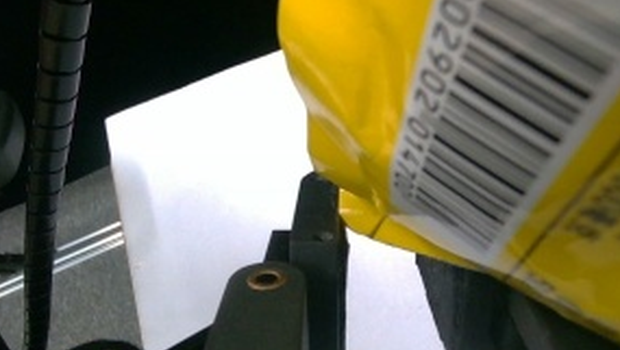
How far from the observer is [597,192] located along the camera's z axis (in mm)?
58

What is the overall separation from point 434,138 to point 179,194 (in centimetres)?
24.8

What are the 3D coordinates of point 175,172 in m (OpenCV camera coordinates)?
(-0.086, -0.001, 0.313)

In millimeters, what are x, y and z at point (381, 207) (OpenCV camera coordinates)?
(14, 6, 93)

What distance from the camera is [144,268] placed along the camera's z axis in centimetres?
26.3

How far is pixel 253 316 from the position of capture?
6.6 centimetres

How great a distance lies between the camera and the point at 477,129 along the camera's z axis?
0.065 m

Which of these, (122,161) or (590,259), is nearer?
(590,259)

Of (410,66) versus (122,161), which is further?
(122,161)

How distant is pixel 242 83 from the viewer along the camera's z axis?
0.368 m

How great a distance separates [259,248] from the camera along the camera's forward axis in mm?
254

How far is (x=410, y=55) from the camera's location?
0.219ft

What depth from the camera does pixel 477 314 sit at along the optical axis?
7.6 cm

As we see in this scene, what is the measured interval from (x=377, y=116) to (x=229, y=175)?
231mm

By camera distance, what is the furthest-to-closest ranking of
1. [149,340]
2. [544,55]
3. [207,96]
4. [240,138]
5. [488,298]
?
[207,96], [240,138], [149,340], [488,298], [544,55]

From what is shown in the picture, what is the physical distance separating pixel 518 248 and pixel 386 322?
148 millimetres

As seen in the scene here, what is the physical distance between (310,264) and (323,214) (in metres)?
0.012
